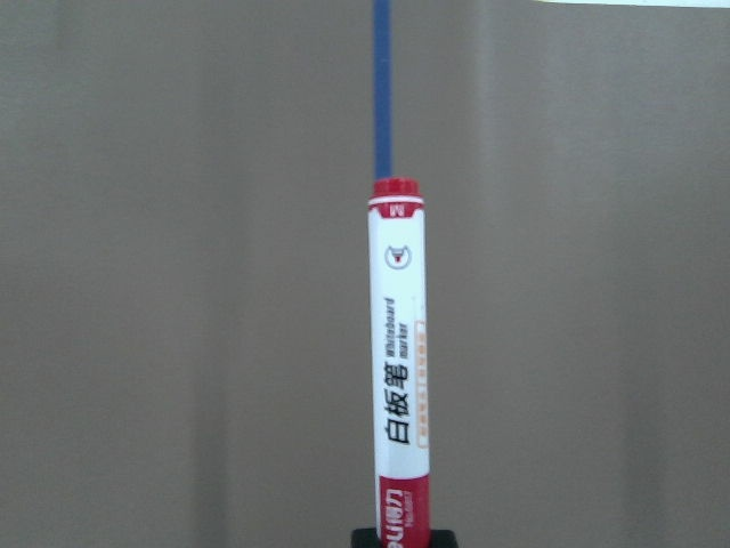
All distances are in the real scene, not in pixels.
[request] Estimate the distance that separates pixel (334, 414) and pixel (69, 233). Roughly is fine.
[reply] 19 cm
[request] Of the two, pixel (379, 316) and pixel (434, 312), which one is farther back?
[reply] Pixel (434, 312)
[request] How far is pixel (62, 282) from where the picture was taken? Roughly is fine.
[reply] 32 cm
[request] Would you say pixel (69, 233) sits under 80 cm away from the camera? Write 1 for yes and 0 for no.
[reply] 1
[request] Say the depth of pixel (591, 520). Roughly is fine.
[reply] 30 cm
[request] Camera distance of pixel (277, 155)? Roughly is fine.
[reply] 31 cm
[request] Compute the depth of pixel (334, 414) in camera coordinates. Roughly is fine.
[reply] 31 cm
